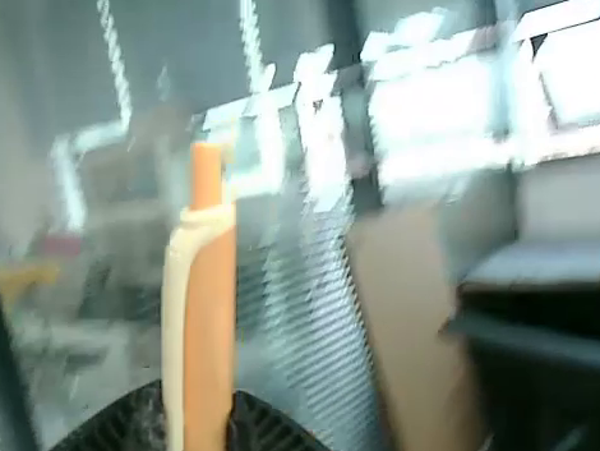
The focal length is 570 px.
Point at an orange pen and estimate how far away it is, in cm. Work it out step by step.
Location: (201, 258)
Edge pixels: (162, 377), (232, 378)
Span in pixels = sqrt((232 - 162)^2 + (378 - 377)^2) = 70 px
Actual span: about 1.6 cm
Distance from the camera = focal length * actual span / span in pixels = 570 * 1.6 / 70 = 13.0 cm
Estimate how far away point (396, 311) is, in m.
1.180
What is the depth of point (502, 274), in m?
1.464
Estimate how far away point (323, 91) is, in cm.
110.4
